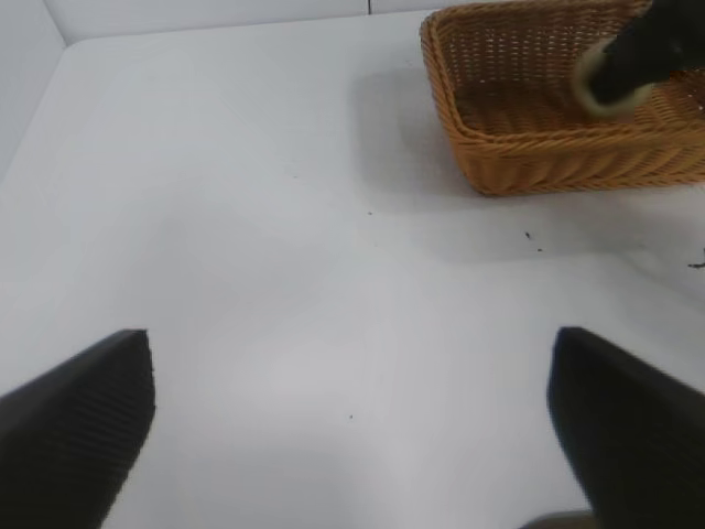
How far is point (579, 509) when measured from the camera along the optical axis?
31.2 cm

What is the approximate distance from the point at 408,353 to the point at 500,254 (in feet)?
0.345

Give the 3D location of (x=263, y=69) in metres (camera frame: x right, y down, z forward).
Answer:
(-0.094, -0.177, 0.561)

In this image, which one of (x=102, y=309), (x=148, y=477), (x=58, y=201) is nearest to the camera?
(x=148, y=477)

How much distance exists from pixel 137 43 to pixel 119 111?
0.113m

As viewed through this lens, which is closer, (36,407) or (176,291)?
(36,407)

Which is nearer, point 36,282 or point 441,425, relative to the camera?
point 441,425

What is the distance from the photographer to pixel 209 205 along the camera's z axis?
0.449 meters

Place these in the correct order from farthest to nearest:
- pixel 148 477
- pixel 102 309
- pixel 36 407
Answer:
pixel 102 309, pixel 148 477, pixel 36 407

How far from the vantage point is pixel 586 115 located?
482 millimetres

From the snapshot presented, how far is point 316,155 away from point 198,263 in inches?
5.43

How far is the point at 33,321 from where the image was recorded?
1.267 ft

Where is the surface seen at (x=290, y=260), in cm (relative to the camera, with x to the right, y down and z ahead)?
(-5.0, 0.8, 41.2)

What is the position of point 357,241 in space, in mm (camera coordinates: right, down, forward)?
(-2, -6, 422)

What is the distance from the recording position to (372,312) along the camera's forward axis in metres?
0.384

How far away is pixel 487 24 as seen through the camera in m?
0.479

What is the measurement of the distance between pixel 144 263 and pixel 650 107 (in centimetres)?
43.5

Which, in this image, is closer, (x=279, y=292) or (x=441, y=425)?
(x=441, y=425)

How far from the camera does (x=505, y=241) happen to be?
0.418 meters

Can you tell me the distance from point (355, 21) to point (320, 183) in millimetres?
238

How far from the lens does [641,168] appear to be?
416 millimetres

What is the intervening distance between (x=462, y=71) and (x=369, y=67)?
97 millimetres

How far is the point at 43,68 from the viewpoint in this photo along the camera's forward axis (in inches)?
21.76
